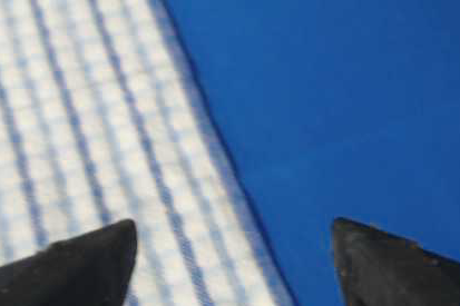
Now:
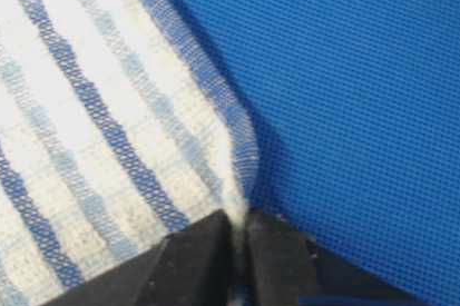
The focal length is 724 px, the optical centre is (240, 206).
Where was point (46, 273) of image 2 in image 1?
out of view
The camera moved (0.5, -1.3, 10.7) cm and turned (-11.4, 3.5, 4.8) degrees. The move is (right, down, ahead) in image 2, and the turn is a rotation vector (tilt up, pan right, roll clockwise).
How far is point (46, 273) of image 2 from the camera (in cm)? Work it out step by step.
In image 1: out of view, so can't triangulate
Depth: about 16.7 cm
